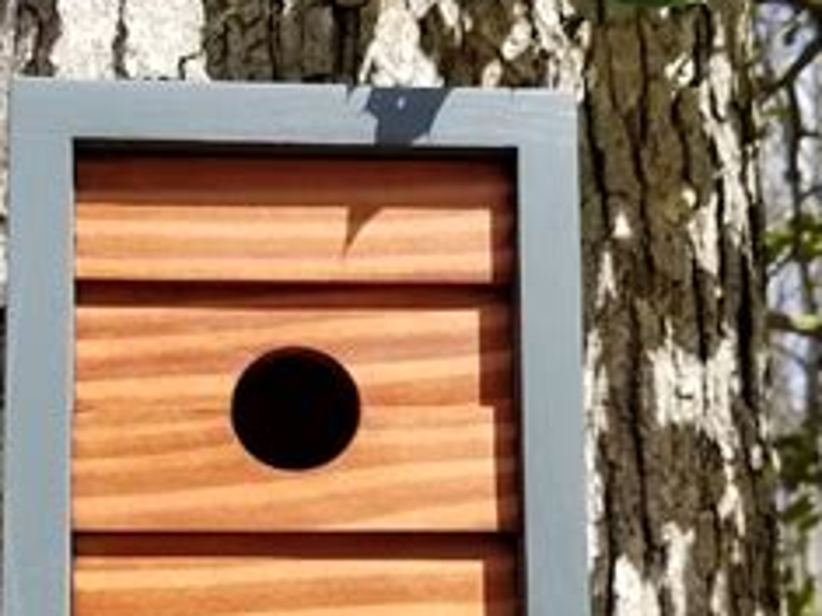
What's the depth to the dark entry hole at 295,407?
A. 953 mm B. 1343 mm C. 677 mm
A. 953 mm
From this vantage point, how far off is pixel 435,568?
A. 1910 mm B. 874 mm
B. 874 mm
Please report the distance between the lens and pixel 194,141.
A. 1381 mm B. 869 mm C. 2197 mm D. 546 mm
B. 869 mm
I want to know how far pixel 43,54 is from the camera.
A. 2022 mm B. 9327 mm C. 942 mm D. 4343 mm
C. 942 mm
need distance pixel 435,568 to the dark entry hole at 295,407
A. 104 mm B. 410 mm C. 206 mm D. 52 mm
A. 104 mm
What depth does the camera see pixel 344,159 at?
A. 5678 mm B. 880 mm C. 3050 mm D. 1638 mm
B. 880 mm
